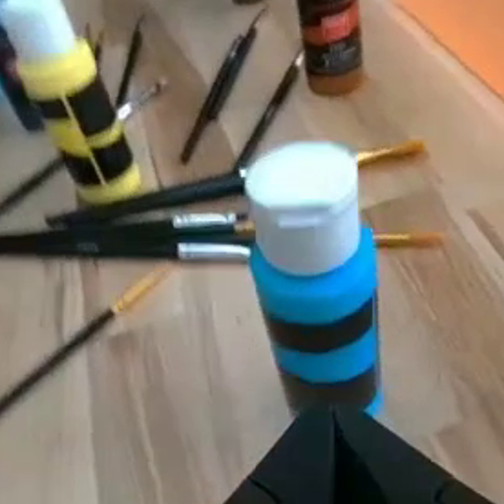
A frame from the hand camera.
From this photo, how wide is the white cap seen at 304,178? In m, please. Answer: Around 0.024 metres.
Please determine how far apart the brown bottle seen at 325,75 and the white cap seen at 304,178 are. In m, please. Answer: Around 0.227 metres.
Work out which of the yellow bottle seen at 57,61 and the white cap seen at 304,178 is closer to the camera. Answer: The white cap.
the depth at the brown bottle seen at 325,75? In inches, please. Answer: Around 13.2 inches.
